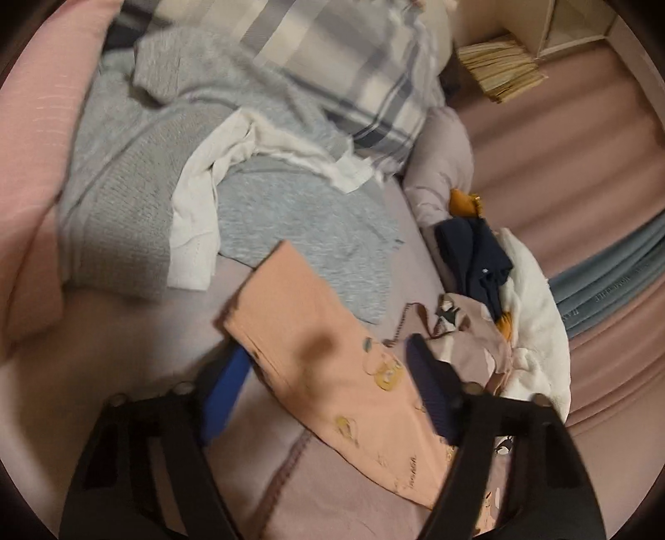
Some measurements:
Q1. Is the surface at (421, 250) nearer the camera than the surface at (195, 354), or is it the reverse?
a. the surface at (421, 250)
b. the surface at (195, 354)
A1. b

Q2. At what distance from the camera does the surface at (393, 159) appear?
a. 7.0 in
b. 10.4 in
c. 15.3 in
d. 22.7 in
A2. c

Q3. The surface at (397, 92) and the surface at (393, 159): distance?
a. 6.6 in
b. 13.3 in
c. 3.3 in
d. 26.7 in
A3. a

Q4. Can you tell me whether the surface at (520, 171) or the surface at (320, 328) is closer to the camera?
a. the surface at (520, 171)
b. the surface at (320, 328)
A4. b

